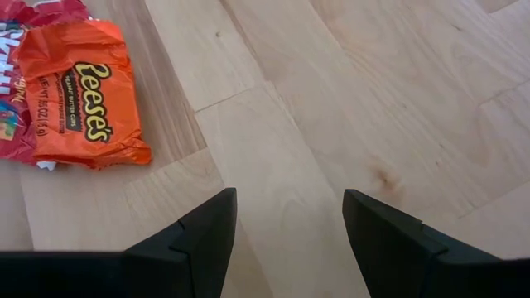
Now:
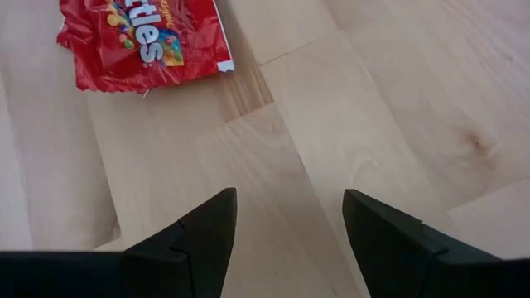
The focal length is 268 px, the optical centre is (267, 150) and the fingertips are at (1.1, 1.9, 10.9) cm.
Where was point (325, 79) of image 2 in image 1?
[255, 125]
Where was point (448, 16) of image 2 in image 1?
[356, 70]
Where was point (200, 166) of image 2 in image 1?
[133, 211]
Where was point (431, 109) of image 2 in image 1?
[347, 151]
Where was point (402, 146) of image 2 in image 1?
[322, 184]
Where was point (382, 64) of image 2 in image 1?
[304, 112]
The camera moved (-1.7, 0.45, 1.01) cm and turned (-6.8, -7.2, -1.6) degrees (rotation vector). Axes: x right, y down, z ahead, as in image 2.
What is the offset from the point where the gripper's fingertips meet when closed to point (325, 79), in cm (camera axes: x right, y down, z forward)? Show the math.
In image 1: (255, 125)
Lens distortion: small
Corrected for the turn = (255, 125) rotated by (6.8, 7.2, 1.6) degrees = (290, 92)
Disparity in x = 290 - 325 = -35 px
Pixels from centre = 290 - 267 = 23 px
Depth = (focal length * move right - pixels from centre * move ahead) / disparity = (268 * (-1.7) - 23 * 1.01) / (-35) = (-455.6 - 23.23) / (-35) = -478.83 / (-35) = 13.7 cm
Right of the camera = (x - centre x) * depth / focal length = (325 - 267) * 13.7 / 268 = 3.0 cm
Down from the camera = (y - centre y) * depth / focal length = (79 - 150) * 13.7 / 268 = -3.6 cm
From the fingertips = (right, down, depth) - fingertips = (3.0, -3.6, 13.7) - (1.1, 1.9, 10.9) = (1.9, -5.5, 2.8) cm
If I closed now, would that point be between the fingertips? no
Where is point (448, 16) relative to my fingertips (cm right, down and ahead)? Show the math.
In image 1: (356, 70)
Lens distortion: small
Corrected for the turn = (356, 70) rotated by (6.8, 7.2, 1.6) degrees = (403, 32)
Disparity in x = 403 - 448 = -45 px
Pixels from centre = 403 - 267 = 136 px
Depth = (focal length * move right - pixels from centre * move ahead) / disparity = (268 * (-1.7) - 136 * 1.01) / (-45) = (-455.6 - 137.36) / (-45) = -592.96 / (-45) = 13.2 cm
Right of the camera = (x - centre x) * depth / focal length = (448 - 267) * 13.2 / 268 = 8.9 cm
Down from the camera = (y - centre y) * depth / focal length = (16 - 150) * 13.2 / 268 = -6.6 cm
From the fingertips = (right, down, depth) - fingertips = (8.9, -6.6, 13.2) - (1.1, 1.9, 10.9) = (7.8, -8.5, 2.3) cm
If I closed now, would that point be between the fingertips? no
